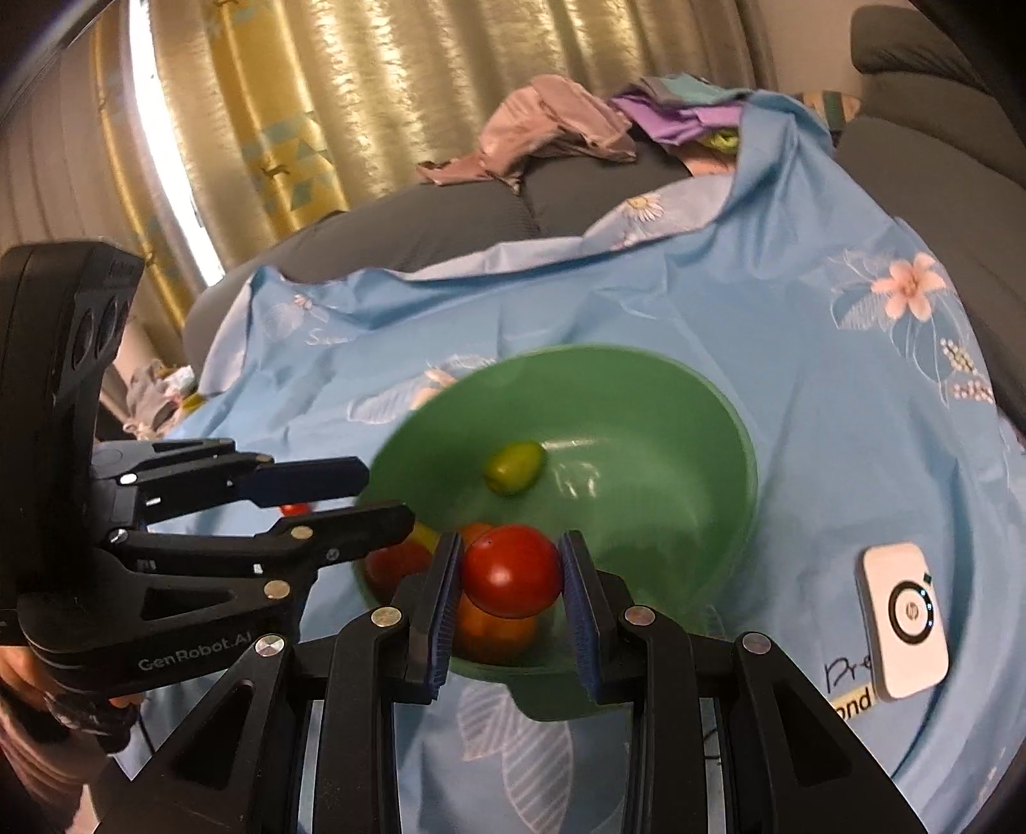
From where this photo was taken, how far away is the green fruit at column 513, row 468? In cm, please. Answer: Its depth is about 26.1 cm.
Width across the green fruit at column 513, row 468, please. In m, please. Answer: 0.032 m, roughly.
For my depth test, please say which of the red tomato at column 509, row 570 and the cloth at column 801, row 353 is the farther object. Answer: I think the cloth.
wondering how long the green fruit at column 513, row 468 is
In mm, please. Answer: Somewhere around 47 mm.
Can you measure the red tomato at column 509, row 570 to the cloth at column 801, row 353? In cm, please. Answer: Best guess: 38.2 cm.
